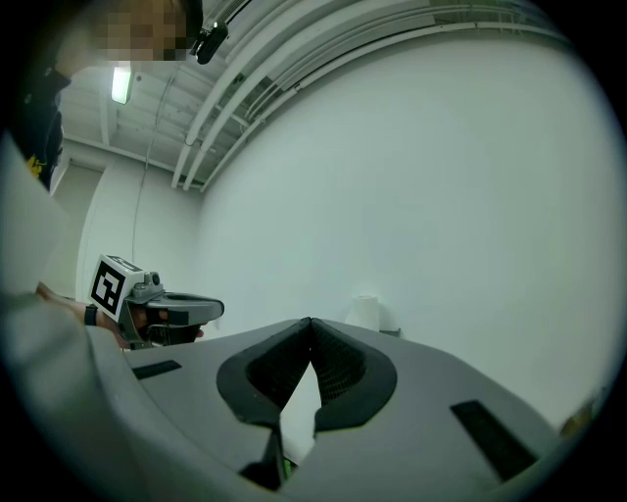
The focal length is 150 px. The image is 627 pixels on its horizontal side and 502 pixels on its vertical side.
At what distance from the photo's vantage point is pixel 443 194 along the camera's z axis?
30.5cm

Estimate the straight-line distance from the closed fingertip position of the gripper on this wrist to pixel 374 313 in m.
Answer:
0.292

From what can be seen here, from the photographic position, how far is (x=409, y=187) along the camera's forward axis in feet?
1.188

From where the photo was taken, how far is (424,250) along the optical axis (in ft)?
1.054

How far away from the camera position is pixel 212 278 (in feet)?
3.631

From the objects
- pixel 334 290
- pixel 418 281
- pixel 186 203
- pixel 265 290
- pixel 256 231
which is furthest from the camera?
pixel 186 203

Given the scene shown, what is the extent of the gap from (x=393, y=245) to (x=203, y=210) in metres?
2.225

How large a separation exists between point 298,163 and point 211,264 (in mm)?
1123

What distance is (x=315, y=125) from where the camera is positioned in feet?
2.144

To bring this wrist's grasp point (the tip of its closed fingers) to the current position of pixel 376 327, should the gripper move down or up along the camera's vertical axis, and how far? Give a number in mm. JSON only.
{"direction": "down", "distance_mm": 144}

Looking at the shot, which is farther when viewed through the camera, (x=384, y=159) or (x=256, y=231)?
(x=256, y=231)

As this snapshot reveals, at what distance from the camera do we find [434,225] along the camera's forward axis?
31.3cm

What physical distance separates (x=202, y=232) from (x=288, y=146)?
1478 millimetres

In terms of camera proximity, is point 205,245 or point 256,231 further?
point 205,245

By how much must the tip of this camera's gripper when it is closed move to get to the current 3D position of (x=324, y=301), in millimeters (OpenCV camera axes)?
(45, 125, 358)

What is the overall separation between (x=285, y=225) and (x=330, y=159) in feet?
1.120

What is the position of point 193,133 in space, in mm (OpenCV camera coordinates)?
(-1115, -1056, 944)

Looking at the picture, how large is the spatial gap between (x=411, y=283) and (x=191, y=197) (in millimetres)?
2643

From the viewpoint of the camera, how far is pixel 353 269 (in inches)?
16.90

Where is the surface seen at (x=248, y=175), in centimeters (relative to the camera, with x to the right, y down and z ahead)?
(-48.5, -53.2, 99.5)

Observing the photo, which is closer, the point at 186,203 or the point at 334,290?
the point at 334,290

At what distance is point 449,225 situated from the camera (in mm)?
290

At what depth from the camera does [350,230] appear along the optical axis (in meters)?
0.456

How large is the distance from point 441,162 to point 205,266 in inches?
70.19

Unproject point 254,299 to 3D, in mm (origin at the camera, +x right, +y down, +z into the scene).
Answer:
(-297, 266, 694)

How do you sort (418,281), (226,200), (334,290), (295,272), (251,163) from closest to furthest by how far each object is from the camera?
(418,281) < (334,290) < (295,272) < (251,163) < (226,200)

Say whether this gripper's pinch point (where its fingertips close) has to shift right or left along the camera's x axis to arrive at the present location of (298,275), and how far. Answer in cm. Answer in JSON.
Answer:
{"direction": "left", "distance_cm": 4.9}
